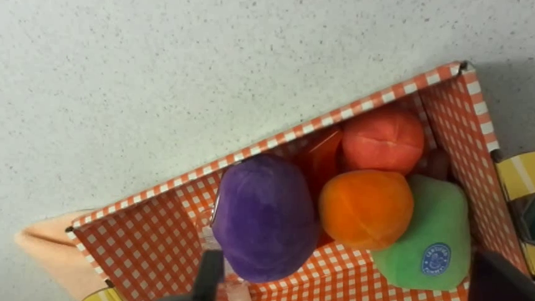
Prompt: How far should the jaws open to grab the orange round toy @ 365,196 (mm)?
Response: around 55 mm

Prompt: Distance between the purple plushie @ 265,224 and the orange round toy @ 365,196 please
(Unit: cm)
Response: around 6.0 cm

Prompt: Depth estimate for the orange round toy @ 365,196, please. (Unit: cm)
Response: around 26.4 cm

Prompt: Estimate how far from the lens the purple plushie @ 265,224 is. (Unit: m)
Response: around 0.257 m

